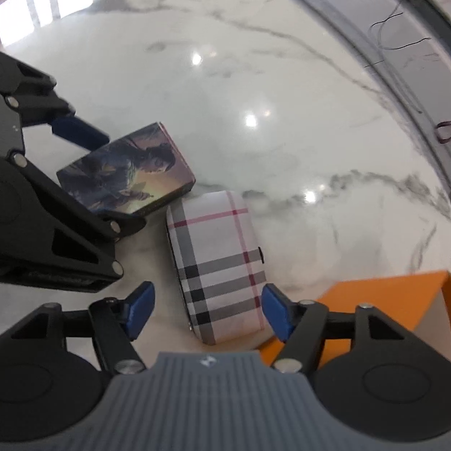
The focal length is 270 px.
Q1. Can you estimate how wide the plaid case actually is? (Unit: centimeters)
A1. 6.1

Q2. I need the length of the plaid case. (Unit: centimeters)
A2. 10.2

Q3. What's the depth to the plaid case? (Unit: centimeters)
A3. 18.5

